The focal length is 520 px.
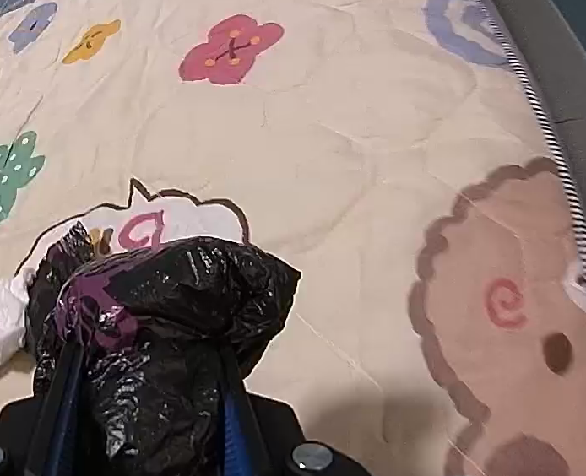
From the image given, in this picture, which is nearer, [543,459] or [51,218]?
[543,459]

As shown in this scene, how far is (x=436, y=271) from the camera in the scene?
0.233 m

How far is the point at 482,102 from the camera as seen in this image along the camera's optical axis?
28.2 centimetres

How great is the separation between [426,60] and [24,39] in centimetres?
47.4

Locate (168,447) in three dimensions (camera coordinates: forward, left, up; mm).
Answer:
(97, 23, -42)

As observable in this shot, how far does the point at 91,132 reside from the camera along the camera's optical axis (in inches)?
15.21

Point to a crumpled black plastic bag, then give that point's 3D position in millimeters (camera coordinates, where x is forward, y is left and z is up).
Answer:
(162, 354), at (105, 27, -25)

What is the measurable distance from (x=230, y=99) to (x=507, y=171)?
7.47 inches

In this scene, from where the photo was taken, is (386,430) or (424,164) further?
(424,164)

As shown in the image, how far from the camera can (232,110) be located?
339 millimetres

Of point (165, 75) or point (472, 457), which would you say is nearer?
point (472, 457)

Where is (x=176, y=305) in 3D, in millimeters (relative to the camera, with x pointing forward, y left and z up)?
(110, 25, -15)

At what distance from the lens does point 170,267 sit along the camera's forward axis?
0.378 feet

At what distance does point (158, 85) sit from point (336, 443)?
29.8 cm

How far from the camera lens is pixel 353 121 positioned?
0.982 ft

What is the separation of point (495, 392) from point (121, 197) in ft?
0.861

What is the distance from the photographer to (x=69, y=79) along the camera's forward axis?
1.447 feet

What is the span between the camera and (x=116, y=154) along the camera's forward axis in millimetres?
363
